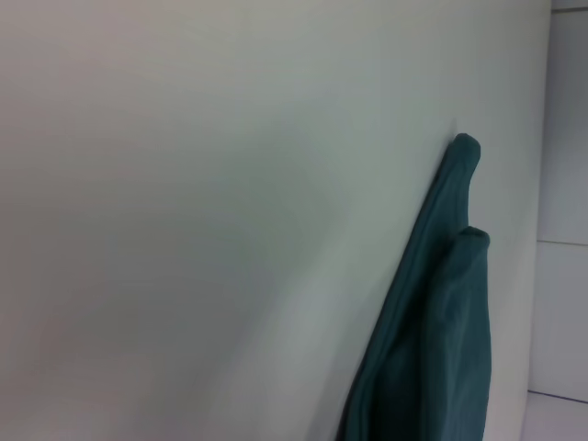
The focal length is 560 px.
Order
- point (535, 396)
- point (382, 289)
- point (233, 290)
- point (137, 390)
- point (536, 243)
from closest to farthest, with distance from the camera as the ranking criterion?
point (137, 390)
point (233, 290)
point (382, 289)
point (536, 243)
point (535, 396)

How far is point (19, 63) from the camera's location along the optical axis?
0.246 ft

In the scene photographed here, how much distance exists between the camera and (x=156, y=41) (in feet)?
0.316

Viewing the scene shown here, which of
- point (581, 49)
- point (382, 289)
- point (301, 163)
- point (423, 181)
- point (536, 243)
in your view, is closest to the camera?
point (301, 163)

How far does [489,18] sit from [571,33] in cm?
52.3

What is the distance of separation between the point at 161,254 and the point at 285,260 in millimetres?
50

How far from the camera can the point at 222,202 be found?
0.119m

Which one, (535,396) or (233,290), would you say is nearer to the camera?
(233,290)

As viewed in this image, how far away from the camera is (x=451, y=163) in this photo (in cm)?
29.6

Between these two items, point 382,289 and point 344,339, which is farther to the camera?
point 382,289

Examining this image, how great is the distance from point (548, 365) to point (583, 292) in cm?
19.9

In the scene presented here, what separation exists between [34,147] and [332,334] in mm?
124

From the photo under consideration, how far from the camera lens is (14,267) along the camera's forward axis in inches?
3.07

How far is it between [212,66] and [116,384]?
0.062 m

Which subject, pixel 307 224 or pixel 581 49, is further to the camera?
pixel 581 49

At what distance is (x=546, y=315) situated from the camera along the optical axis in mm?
1078

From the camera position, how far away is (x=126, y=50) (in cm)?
9.0

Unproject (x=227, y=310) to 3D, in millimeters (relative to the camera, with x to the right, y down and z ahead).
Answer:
(-13, 19, 124)

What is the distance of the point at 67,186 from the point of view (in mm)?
83

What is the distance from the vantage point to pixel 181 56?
0.337 ft

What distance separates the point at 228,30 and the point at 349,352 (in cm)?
12.4

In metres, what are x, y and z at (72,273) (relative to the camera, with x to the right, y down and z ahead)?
(-0.033, 0.007, 0.086)

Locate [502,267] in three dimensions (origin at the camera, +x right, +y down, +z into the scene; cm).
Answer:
(22.3, 4.5, 58.8)
